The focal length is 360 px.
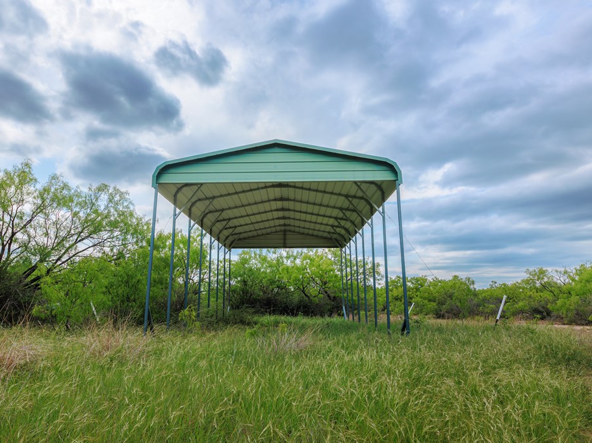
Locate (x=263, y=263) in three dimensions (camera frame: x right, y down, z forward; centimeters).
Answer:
(-193, 249, 2145)

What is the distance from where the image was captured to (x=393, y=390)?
4.07m

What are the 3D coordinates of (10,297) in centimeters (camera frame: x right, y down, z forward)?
(-995, 265, 1235)

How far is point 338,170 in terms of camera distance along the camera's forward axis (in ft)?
29.9

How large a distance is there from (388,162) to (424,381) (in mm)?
5637

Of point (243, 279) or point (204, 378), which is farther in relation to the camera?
point (243, 279)

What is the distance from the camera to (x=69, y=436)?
9.67 ft

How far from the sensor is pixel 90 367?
15.9ft

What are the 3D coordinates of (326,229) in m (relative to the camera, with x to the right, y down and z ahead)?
(1.43, 0.40, 17.26)

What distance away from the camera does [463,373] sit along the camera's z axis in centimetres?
512

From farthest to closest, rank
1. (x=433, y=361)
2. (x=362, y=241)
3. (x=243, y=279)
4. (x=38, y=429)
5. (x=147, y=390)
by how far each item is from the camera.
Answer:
(x=243, y=279) > (x=362, y=241) > (x=433, y=361) > (x=147, y=390) > (x=38, y=429)

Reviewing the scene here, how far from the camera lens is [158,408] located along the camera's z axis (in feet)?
11.3

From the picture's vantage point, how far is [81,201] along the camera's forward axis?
17190 mm

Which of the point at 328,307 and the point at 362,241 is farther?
the point at 328,307

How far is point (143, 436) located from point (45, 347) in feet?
12.6

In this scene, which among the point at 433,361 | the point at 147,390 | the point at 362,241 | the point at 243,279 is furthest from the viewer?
the point at 243,279

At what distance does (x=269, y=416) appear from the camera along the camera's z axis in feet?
11.2

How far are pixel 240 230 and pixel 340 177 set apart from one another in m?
9.19

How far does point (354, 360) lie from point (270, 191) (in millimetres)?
7947

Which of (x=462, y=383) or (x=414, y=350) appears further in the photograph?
(x=414, y=350)

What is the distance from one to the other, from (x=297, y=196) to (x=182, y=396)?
31.2ft

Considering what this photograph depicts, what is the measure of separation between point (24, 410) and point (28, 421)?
28 centimetres

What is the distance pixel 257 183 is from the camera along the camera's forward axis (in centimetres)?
1162
